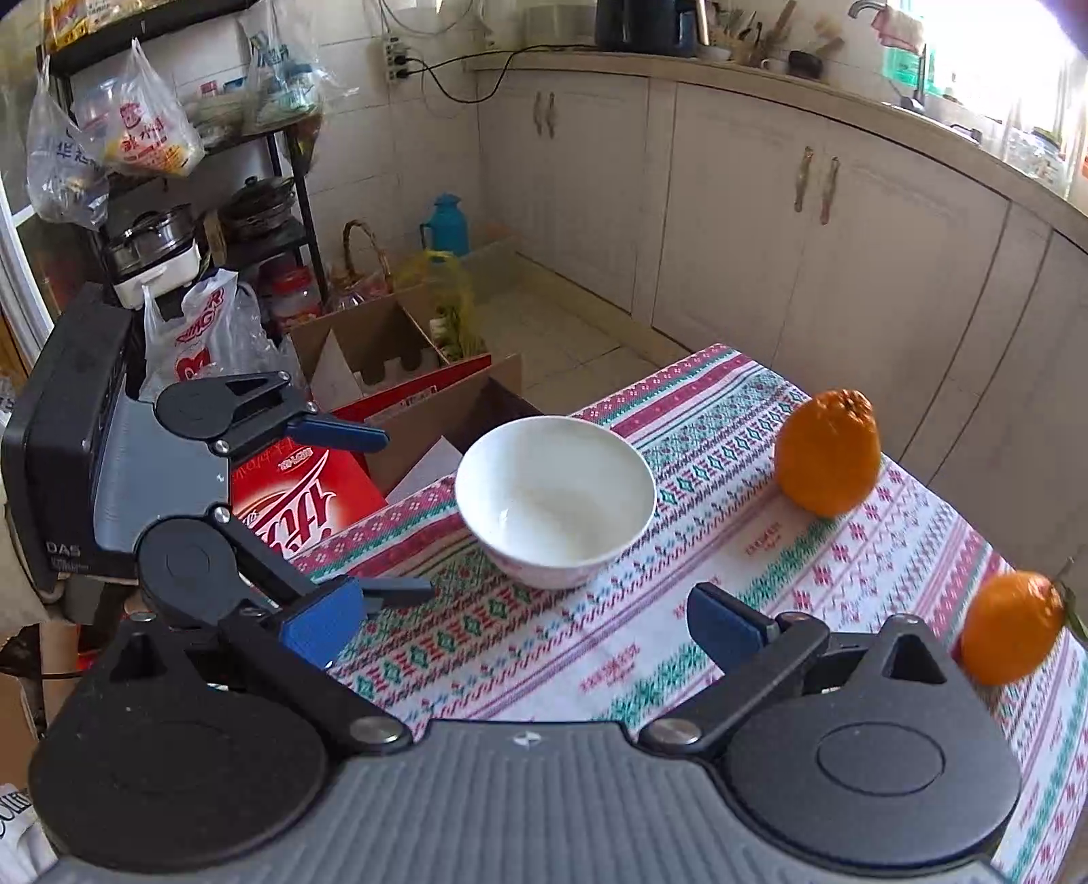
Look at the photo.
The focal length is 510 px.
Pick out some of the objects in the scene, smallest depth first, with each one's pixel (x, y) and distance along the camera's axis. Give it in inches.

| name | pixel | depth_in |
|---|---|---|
| orange fruit | [827, 457] | 11.3 |
| white bowl | [552, 501] | 12.8 |
| red cardboard box | [295, 497] | 20.7 |
| brown cardboard box | [462, 412] | 31.4 |
| metal cooking pot | [153, 236] | 33.6 |
| white plastic bag | [219, 331] | 37.2 |
| brown cardboard box | [366, 360] | 40.8 |
| metal cooking pot | [258, 209] | 43.4 |
| black metal shelf | [293, 235] | 45.5 |
| blue thermos jug | [447, 224] | 57.5 |

